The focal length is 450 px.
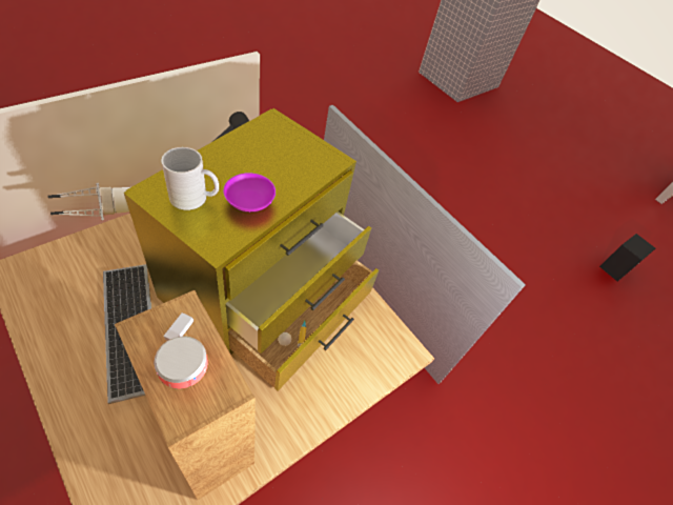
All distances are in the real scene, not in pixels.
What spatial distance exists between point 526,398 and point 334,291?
118.0 centimetres

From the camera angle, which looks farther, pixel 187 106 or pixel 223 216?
pixel 187 106

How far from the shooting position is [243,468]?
3.682 ft

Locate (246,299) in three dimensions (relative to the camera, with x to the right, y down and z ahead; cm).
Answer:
(-25.2, 13.1, 125.3)

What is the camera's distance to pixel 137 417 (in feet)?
3.875

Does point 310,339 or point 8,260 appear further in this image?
point 8,260

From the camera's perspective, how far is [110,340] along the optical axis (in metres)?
1.279

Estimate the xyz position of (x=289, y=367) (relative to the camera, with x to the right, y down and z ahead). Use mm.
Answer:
(-126, 311, 1208)

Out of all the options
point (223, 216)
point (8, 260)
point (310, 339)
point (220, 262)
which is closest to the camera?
point (220, 262)

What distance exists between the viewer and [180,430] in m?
0.725

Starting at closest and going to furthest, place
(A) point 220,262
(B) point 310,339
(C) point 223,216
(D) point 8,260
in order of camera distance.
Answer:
1. (A) point 220,262
2. (C) point 223,216
3. (B) point 310,339
4. (D) point 8,260

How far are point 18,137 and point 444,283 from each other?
4.754ft

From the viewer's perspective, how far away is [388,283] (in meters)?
2.031

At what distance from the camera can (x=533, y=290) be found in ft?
8.054

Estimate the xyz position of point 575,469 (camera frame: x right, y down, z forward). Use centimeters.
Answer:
(101.3, 92.0, 189.4)

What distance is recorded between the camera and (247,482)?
3.694 feet

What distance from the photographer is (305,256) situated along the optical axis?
1374mm

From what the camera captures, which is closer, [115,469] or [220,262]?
[220,262]

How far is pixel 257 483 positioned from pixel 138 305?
62.5cm

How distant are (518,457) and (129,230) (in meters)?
1.791

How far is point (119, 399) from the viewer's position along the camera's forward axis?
3.899 feet

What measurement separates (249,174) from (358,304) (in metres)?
0.588

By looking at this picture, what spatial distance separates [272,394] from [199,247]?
0.520 meters
